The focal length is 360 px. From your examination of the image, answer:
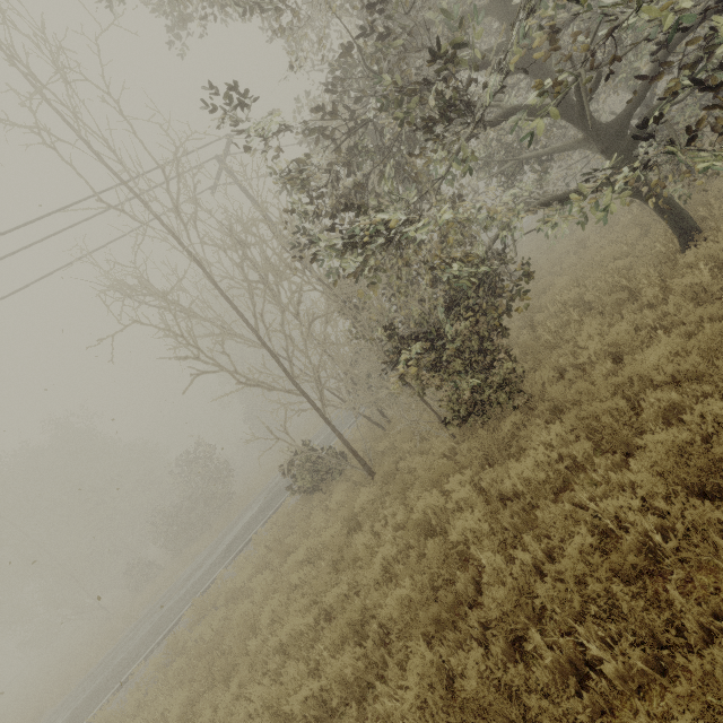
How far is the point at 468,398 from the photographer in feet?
23.5

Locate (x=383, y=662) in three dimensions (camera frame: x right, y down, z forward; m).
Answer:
(0.31, 4.24, 5.09)

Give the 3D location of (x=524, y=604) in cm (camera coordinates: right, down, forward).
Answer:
(181, 270, 402)

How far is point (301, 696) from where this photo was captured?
5.00 meters

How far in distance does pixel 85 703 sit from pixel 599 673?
17.9m

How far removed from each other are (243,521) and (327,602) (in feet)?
42.9

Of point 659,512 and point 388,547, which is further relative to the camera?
point 388,547

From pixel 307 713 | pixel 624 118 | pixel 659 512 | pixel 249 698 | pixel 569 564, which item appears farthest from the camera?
pixel 624 118

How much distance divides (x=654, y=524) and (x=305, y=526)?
29.3 ft

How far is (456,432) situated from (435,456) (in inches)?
40.0

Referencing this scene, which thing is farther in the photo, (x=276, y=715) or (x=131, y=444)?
(x=131, y=444)

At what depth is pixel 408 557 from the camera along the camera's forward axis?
251 inches

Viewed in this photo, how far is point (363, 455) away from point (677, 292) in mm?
10155

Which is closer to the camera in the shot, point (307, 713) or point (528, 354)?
point (307, 713)

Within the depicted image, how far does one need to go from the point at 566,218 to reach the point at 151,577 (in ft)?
106

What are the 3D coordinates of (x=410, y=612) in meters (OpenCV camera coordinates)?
(0.68, 3.47, 4.98)

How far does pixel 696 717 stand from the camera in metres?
2.69

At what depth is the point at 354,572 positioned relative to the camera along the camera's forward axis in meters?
7.11

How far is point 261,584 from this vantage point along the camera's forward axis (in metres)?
9.34

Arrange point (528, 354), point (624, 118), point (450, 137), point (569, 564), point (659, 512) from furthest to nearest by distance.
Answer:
point (528, 354)
point (624, 118)
point (450, 137)
point (659, 512)
point (569, 564)

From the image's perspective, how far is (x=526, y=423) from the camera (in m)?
6.82

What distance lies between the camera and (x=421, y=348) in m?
7.01

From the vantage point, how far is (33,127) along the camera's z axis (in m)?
8.62
